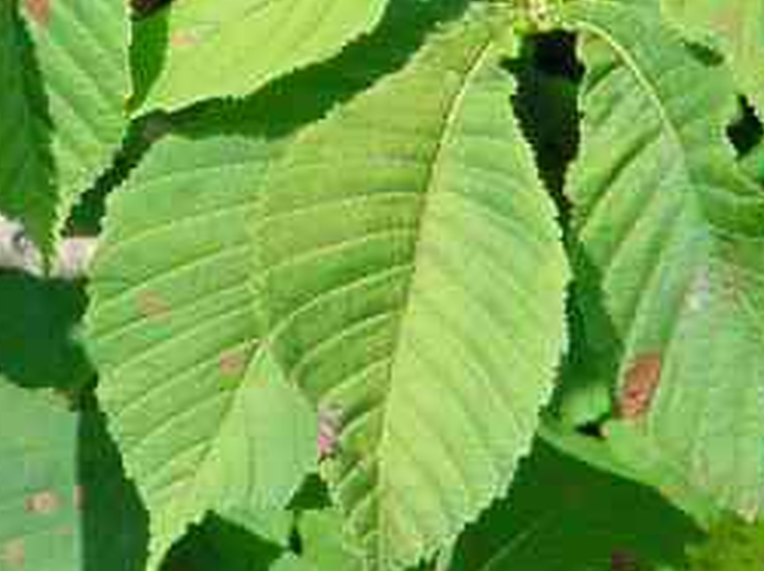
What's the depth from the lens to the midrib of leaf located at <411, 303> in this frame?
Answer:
~74 cm
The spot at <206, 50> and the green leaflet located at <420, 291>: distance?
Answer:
~8 cm
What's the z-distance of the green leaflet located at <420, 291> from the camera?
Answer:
~74 cm
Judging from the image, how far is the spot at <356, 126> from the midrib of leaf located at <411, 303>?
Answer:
~4 cm
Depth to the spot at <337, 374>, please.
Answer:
~73 cm
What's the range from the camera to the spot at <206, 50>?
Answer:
~79 cm
